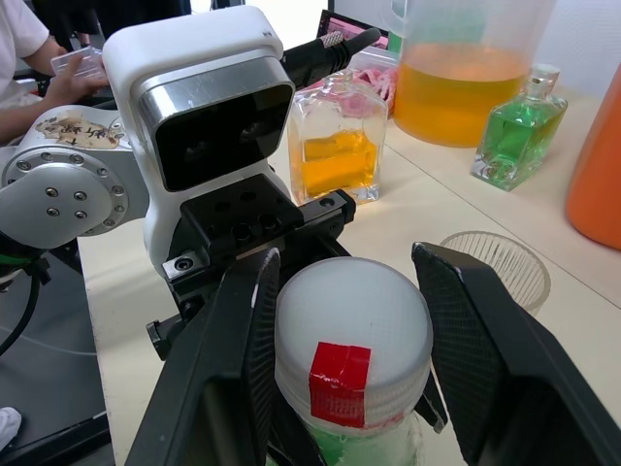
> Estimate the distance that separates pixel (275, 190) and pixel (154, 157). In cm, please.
5.0 cm
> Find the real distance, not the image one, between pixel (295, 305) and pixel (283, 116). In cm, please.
6.0 cm
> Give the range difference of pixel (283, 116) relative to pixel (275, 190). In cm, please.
-2.5 cm
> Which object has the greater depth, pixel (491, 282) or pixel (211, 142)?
pixel (211, 142)
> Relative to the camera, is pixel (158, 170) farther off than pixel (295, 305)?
yes
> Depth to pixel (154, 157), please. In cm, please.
10.7 cm
